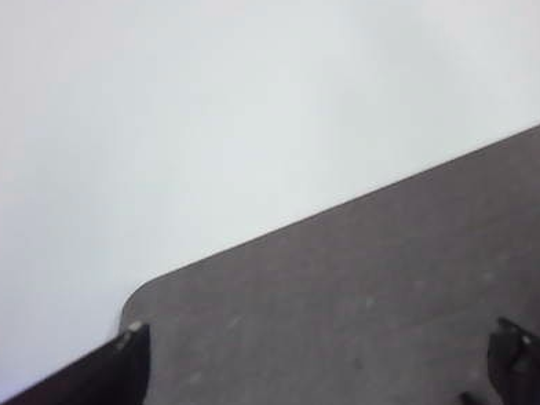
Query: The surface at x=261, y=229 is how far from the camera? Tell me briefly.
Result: About 92.9 cm from the camera.
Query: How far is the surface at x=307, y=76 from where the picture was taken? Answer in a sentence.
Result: Its depth is about 78.4 cm.
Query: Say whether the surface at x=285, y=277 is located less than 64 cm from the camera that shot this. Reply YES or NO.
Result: NO
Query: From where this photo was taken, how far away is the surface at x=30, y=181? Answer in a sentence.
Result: I'd say 86.1 cm.
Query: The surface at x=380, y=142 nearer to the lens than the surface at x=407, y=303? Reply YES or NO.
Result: NO
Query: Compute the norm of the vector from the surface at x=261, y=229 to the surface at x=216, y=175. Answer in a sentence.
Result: I'd say 11.5 cm.
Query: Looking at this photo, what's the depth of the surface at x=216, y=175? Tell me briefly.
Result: About 86.8 cm.
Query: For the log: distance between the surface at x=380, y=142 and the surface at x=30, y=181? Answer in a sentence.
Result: That's roughly 47.0 cm.
